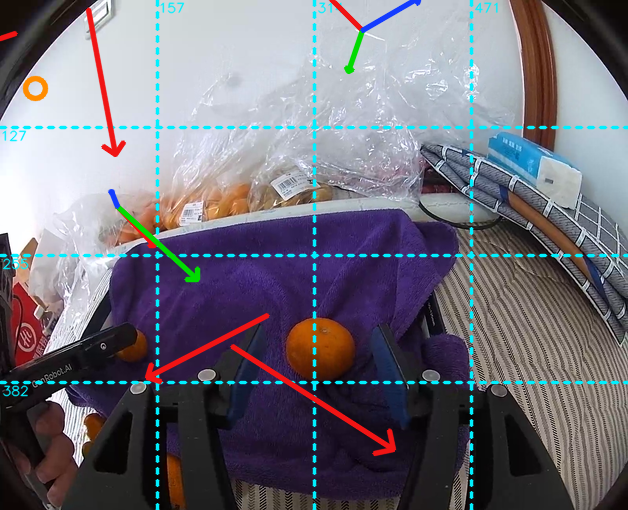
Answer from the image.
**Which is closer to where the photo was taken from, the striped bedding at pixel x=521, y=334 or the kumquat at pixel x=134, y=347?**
the striped bedding

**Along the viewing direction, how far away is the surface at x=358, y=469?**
approx. 92mm

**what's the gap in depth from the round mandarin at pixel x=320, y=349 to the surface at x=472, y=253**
approx. 77mm

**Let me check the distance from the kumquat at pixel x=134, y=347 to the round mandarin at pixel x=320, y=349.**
approx. 167mm

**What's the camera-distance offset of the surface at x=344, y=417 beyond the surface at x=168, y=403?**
approx. 56mm

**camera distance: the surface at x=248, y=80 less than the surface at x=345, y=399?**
no

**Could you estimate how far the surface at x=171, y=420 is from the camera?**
approx. 61mm

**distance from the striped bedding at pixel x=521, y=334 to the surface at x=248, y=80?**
approx. 449mm

